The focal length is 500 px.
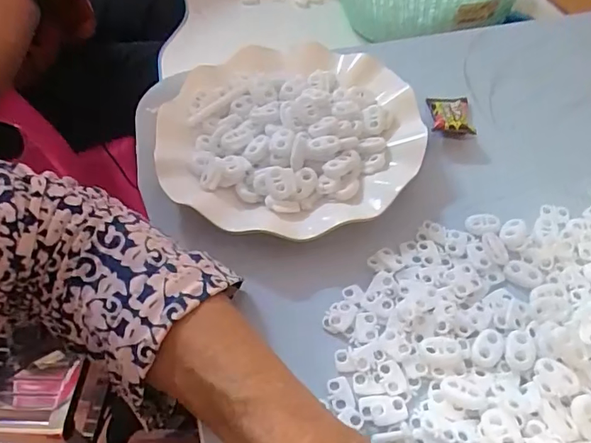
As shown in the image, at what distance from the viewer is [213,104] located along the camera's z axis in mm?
370

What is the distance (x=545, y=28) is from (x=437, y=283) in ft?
1.031

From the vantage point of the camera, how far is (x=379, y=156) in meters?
0.341

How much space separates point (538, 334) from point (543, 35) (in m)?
0.314

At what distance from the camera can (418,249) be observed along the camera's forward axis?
1.012ft

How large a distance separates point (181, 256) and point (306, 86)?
17.8 cm

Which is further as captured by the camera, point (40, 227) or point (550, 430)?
point (40, 227)

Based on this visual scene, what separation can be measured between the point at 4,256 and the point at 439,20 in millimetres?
443

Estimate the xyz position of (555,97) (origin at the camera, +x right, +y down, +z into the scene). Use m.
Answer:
(0.212, -0.101, 0.399)

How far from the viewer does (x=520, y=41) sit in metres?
0.448

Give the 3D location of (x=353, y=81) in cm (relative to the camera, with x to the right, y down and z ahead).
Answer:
(4.5, -10.7, 38.0)

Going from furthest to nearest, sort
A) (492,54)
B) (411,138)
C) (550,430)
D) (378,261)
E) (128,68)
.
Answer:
(128,68)
(492,54)
(411,138)
(378,261)
(550,430)

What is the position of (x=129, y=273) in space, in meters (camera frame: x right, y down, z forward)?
(-0.084, 0.026, 0.251)

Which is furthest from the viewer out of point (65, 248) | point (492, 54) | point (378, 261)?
point (492, 54)

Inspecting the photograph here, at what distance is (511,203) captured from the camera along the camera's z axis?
32.4 cm

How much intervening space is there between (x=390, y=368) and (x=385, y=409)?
0.022m

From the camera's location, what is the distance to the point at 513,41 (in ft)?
1.464

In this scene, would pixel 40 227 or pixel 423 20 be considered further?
pixel 423 20

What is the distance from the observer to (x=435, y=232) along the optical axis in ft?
1.036

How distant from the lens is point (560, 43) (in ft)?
1.447

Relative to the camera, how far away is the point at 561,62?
427 millimetres

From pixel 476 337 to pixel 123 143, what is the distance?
0.698 metres

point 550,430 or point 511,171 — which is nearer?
point 550,430
